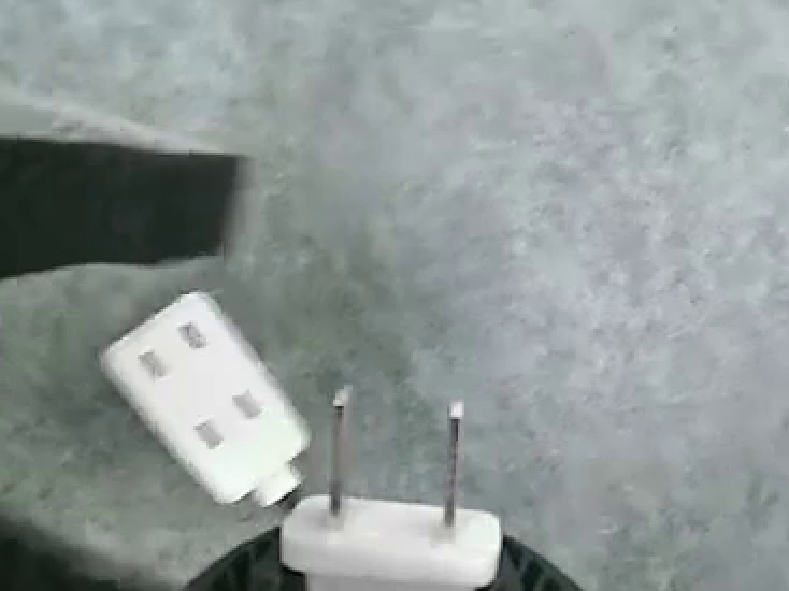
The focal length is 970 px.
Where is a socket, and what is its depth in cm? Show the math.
Location: (205, 405)
Endpoints: (146, 319), (283, 496)
Apparent size = √((283 − 146)² + (496 − 319)²) = 224 px
Physical size ≈ 6.0 cm
Distance = focal length × physical size ÷ apparent size = 970 × 6.0 ÷ 224 = 26.0 cm
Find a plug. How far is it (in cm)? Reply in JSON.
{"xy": [390, 542], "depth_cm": 12.8}
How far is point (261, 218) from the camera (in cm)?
26.9
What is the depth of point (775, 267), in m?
0.30
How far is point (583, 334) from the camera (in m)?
0.29
